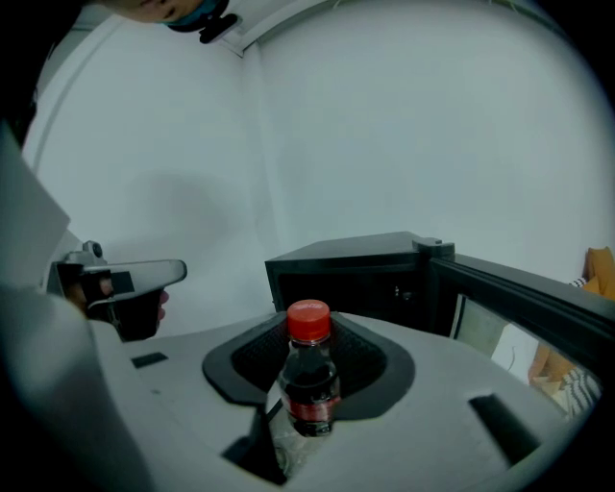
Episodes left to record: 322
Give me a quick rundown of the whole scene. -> A fisheye wrist view shows a small bottle of dark drink standing in front of the gripper. Behind it is a black box-like unit with its door open, against plain pale walls. Another handheld gripper is visible on the left, and part of a person's head shows at the top.
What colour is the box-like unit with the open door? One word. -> Black
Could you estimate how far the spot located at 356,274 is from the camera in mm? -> 264
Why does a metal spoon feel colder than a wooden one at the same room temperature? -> Metal conducts heat away from your hand faster than wood does.
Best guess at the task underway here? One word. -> Grasping
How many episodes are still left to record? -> 322 episodes
